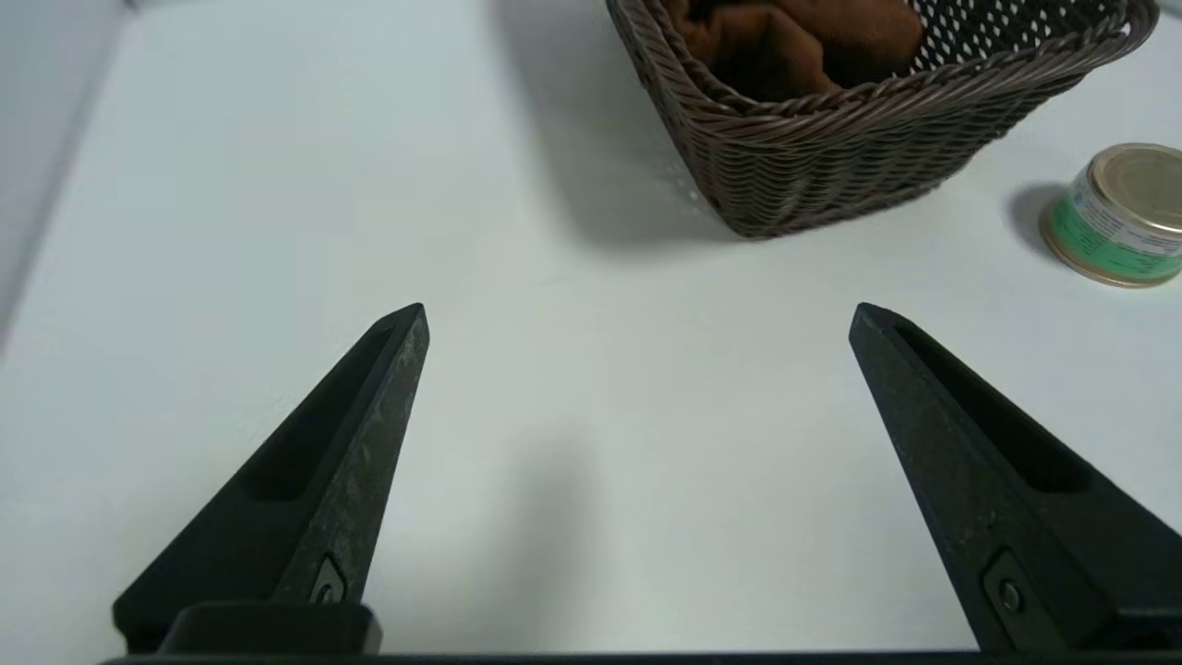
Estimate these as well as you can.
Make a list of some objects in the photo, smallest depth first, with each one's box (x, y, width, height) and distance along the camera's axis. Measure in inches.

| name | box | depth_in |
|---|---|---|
| brown wicker basket | [607, 0, 551, 237] | 9.6 |
| green tin can | [1040, 144, 142, 143] | 10.6 |
| brown cloth | [664, 0, 259, 102] | 11.3 |

